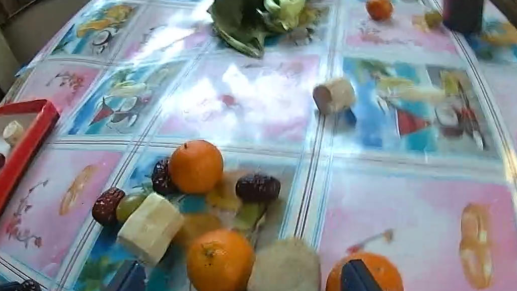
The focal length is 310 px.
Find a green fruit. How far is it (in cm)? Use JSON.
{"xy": [132, 201], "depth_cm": 19.1}
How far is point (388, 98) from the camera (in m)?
0.223
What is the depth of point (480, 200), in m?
0.150
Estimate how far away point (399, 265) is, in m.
0.145
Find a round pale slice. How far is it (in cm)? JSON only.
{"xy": [285, 276], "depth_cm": 13.0}
